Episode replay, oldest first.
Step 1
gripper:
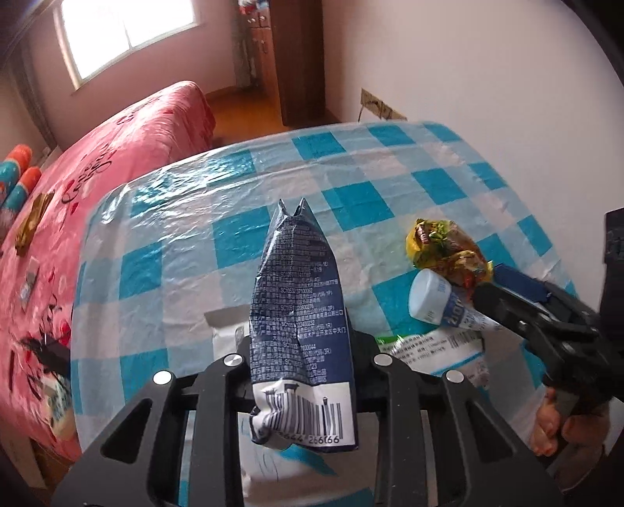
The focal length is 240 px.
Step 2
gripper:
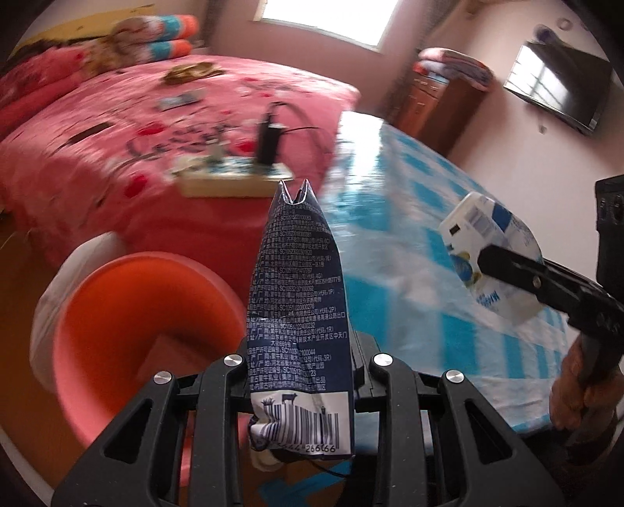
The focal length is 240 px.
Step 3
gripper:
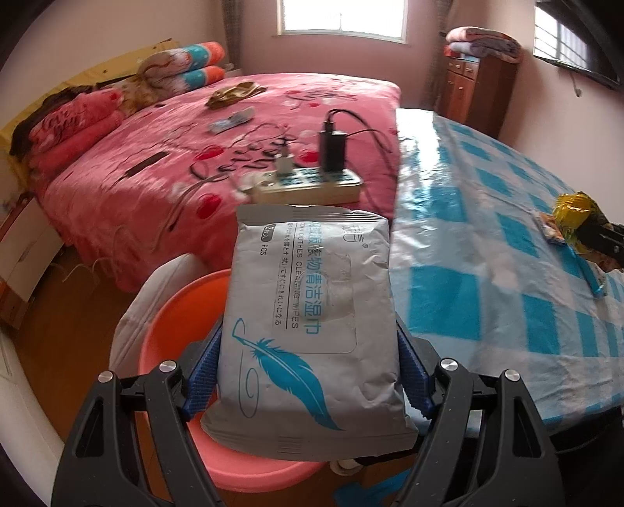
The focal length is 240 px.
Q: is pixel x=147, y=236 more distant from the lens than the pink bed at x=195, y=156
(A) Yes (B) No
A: (B) No
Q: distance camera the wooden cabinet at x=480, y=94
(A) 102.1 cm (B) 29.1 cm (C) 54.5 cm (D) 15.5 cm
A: (A) 102.1 cm
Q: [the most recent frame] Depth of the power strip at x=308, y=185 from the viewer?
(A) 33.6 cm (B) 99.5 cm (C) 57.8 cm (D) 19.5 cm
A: (A) 33.6 cm
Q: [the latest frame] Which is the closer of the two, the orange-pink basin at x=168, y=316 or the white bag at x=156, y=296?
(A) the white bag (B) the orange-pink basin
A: (B) the orange-pink basin
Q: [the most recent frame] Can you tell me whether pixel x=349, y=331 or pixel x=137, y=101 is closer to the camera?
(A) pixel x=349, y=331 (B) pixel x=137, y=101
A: (A) pixel x=349, y=331
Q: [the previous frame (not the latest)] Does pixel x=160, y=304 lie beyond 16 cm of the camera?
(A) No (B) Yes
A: (B) Yes
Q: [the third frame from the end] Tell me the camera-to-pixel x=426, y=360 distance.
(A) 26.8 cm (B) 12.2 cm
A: (B) 12.2 cm
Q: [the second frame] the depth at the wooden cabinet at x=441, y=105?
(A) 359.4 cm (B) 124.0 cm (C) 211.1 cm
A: (B) 124.0 cm
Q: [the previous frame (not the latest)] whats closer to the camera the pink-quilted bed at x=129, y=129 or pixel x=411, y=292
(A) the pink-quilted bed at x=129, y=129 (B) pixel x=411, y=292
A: (B) pixel x=411, y=292
